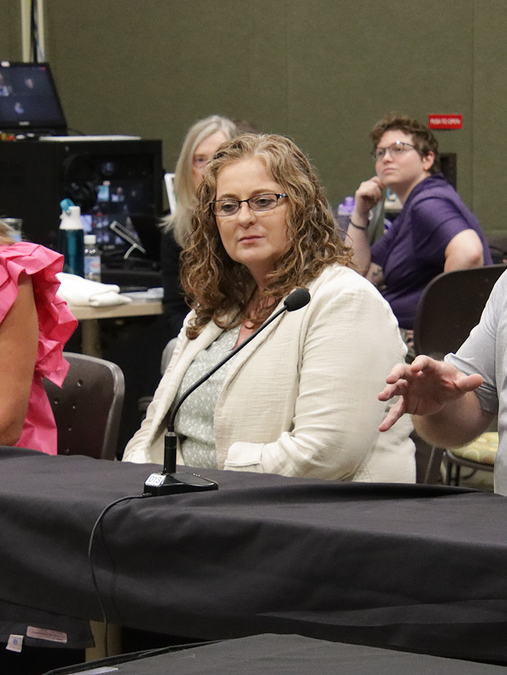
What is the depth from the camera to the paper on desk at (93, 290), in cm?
809.5
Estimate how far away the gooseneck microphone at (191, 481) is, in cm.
275.4
